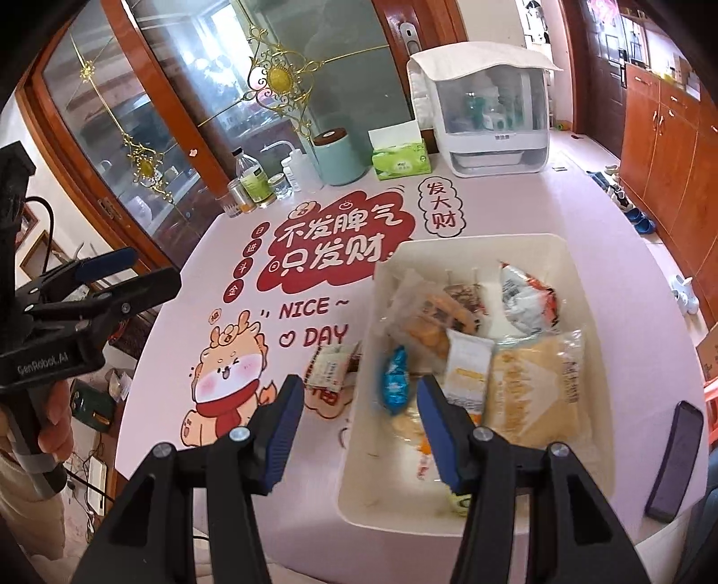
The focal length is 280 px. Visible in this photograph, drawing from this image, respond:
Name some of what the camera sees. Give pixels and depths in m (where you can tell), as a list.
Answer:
- cream-white rectangular plastic bin (562,271): 0.271 m
- dark phone (676,457)

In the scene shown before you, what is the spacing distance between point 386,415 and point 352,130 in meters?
0.70

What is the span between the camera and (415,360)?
0.29 metres

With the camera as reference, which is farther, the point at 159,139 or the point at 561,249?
the point at 159,139

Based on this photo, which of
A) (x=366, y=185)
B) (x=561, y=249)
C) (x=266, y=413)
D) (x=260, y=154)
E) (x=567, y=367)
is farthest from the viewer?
(x=260, y=154)

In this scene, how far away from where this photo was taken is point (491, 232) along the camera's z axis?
41.7 cm

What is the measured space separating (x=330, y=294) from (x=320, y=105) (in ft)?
1.76

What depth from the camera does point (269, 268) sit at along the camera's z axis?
54.3 centimetres

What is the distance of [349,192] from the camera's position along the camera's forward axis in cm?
62.4

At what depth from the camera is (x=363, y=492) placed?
23.1cm

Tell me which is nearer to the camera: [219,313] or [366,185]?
[219,313]

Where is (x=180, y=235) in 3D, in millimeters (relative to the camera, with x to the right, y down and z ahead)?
(-1107, -457, 1388)

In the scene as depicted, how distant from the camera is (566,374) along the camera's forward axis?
0.19 m

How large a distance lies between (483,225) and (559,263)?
18.3cm

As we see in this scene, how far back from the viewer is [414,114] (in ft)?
1.72

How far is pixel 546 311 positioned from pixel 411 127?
0.53 m

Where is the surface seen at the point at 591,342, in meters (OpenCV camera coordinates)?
(0.229, 0.033, 0.198)

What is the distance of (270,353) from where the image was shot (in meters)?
0.41
